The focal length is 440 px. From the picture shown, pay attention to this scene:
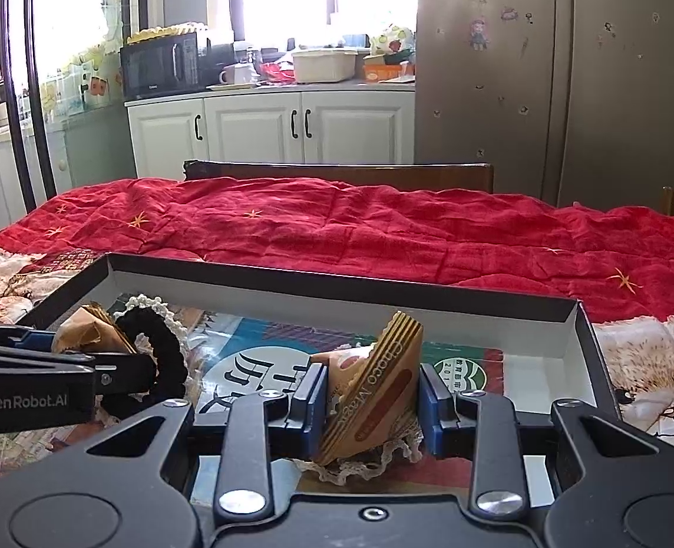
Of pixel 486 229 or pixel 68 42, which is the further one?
pixel 68 42

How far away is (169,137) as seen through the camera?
1.837m

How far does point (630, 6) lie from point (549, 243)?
1071mm

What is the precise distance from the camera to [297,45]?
6.134ft

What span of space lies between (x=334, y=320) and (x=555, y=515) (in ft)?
0.687

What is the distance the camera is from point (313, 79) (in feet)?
5.437

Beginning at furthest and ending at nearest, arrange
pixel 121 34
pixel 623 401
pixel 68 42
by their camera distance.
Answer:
pixel 121 34, pixel 68 42, pixel 623 401

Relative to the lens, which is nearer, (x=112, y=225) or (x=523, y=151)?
(x=112, y=225)

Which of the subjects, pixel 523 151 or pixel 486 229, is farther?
pixel 523 151

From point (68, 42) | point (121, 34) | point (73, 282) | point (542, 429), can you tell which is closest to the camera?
point (542, 429)

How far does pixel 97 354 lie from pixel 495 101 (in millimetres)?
1210

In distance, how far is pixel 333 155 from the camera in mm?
1685

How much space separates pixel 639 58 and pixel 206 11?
1.924 metres

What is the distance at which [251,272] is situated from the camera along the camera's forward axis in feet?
0.876

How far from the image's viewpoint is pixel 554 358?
21.9 centimetres

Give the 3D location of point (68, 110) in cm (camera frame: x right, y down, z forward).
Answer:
(-124.2, -73.1, 162.8)

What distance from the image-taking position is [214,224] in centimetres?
42.0

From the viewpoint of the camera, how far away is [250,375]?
0.750ft

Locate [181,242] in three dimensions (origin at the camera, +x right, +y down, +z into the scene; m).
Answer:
(-0.148, -0.029, 0.401)

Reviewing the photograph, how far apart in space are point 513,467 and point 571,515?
16 mm

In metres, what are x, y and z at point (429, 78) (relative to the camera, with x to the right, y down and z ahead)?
(0.255, -0.552, 1.135)

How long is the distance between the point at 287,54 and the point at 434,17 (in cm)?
99.7

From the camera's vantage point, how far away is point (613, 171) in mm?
1091
